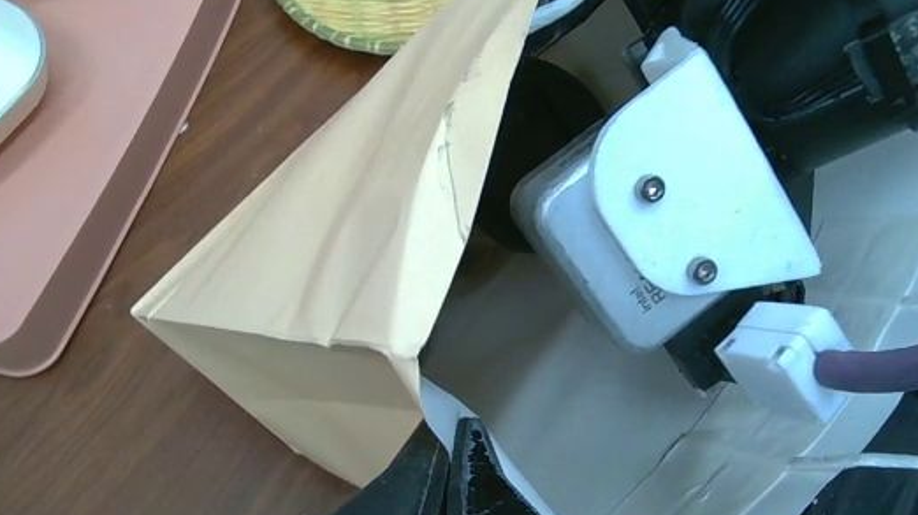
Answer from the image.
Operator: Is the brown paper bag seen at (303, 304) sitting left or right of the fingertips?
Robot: left
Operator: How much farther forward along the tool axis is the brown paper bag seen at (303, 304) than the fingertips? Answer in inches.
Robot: approx. 0.7 inches
